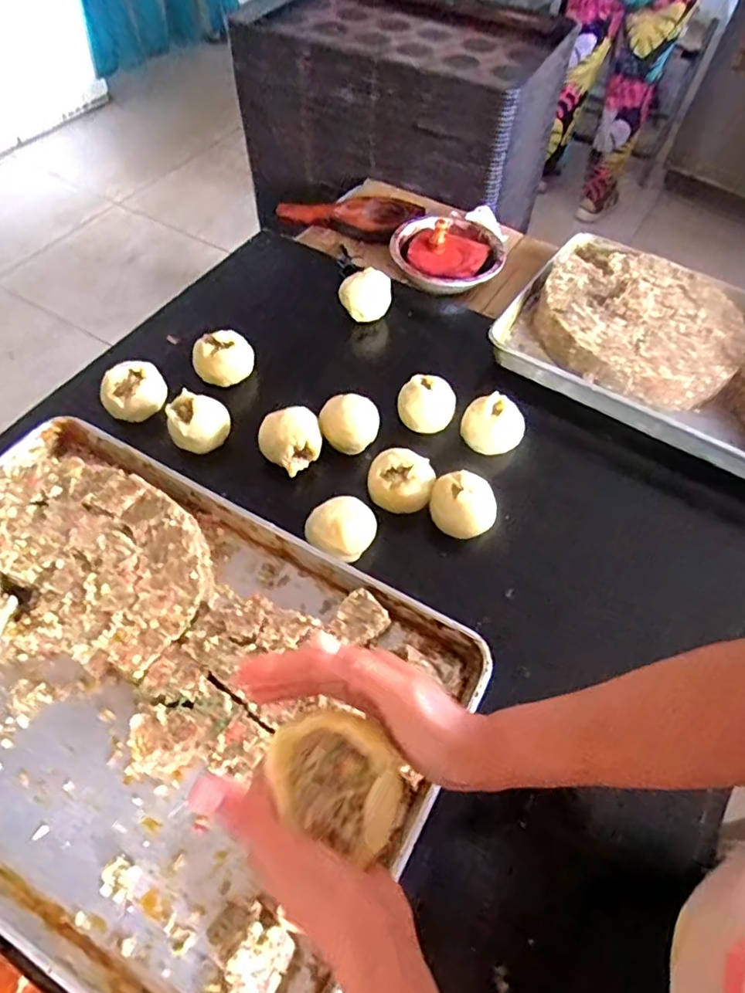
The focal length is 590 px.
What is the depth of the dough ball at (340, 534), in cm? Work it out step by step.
Endpoints: (313, 509), (371, 544)
Actual size ≈ 7.7 cm
Size in pixels = √((371 - 313)² + (544 - 509)²) = 68 px
Distance from the camera = focal length × actual size / size in pixels = 590 × 7.7 / 68 = 66.8 cm
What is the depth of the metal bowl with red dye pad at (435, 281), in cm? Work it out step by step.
Endpoints: (389, 253), (507, 253)
Actual size ≈ 19.7 cm
Size in pixels = 507 - 389 = 118 px
Distance from the camera = focal length × actual size / size in pixels = 590 × 19.7 / 118 = 98.5 cm
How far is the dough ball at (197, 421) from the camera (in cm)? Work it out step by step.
Endpoints: (166, 421), (231, 421)
Actual size ≈ 8.4 cm
Size in pixels = 231 - 166 = 65 px
Distance from the camera = focal length × actual size / size in pixels = 590 × 8.4 / 65 = 76.2 cm
